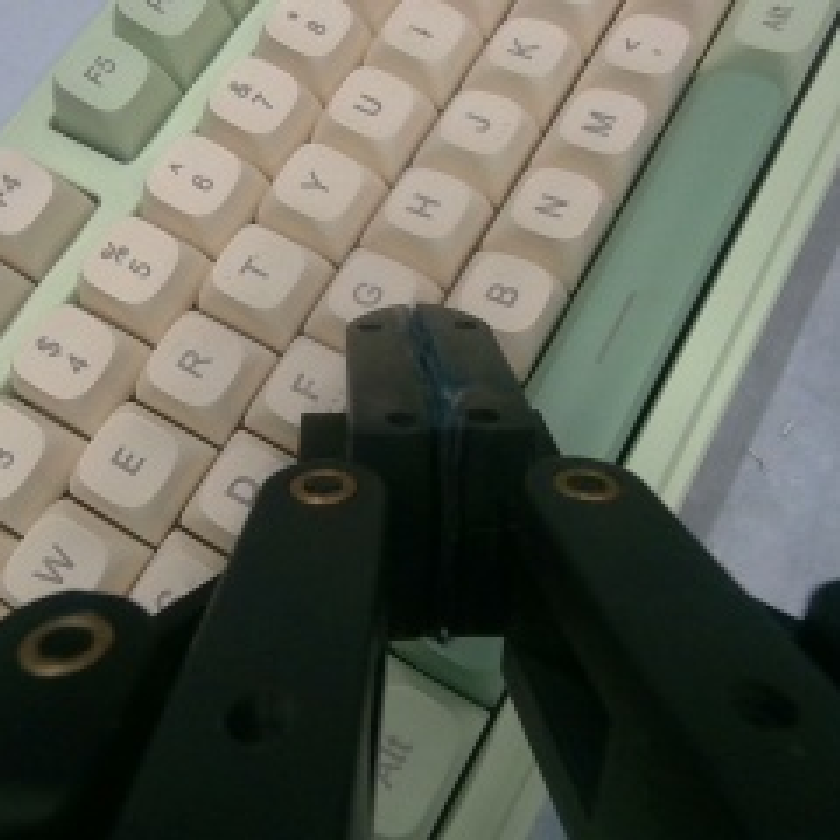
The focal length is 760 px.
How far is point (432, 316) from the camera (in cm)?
10.6
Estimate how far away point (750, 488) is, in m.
0.135
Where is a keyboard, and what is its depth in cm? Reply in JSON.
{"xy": [271, 166], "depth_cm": 13.5}
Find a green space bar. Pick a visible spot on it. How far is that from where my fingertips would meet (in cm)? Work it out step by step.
Where the fingertips would meet: pixel (405, 388), depth ≈ 10.8 cm
Green space bar: pixel (642, 288), depth ≈ 12.0 cm
Ahead = object depth - fingertip depth = 12.0 - 10.8 = 1.2 cm
Right of the fingertips ≈ 3.8 cm
Down from the fingertips ≈ -1.6 cm
Total distance = √(ahead² + right² + down²) = √(1.2² + 3.8² + (-1.6)²) = 4.3 cm
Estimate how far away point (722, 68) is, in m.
0.135
